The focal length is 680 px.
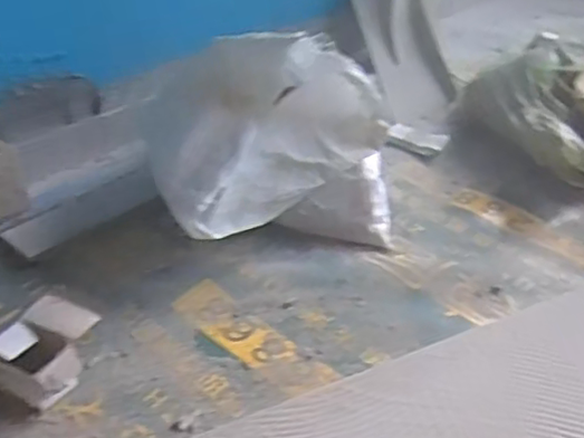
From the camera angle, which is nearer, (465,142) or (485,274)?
(485,274)

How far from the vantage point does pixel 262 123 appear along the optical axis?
90.1cm

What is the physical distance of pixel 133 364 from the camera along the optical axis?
782 mm

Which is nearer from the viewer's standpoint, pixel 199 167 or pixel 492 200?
pixel 199 167

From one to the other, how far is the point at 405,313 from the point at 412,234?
172mm

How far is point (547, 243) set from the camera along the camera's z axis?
1018mm

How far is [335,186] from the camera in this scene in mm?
958

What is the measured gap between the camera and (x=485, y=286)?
936mm

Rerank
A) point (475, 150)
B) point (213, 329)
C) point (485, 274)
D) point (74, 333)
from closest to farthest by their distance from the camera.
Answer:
1. point (74, 333)
2. point (213, 329)
3. point (485, 274)
4. point (475, 150)

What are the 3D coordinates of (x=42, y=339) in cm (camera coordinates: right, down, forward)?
(-27.0, 13.0, 73.5)

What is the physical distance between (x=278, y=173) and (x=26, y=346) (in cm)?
38.1

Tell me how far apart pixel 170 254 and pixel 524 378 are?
472mm

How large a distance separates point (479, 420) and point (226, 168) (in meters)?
0.414

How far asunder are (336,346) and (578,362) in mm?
274

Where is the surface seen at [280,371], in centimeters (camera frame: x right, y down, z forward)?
(-1.3, 17.7, 79.4)

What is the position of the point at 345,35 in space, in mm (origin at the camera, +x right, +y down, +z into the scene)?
(112, -384, 1427)

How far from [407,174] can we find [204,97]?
0.446 meters

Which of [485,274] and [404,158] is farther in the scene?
[404,158]

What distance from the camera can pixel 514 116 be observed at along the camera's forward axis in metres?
1.147

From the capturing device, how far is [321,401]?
27.24 inches

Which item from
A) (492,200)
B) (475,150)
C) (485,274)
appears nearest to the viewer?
(485,274)

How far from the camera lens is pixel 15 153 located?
0.962 metres

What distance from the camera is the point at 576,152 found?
3.497 ft
